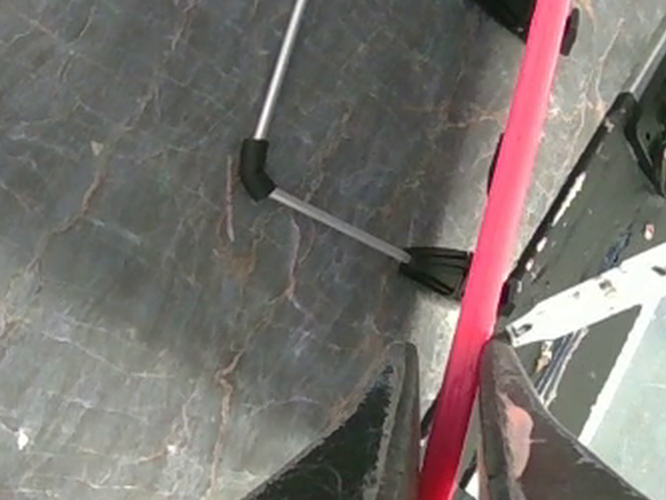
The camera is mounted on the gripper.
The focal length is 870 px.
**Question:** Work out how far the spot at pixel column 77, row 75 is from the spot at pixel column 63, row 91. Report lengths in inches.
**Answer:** approximately 0.3 in

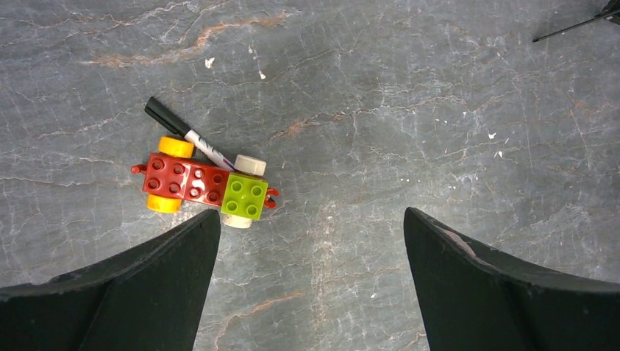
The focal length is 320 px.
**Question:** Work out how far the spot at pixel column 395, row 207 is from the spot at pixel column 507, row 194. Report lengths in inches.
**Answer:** approximately 5.9 in

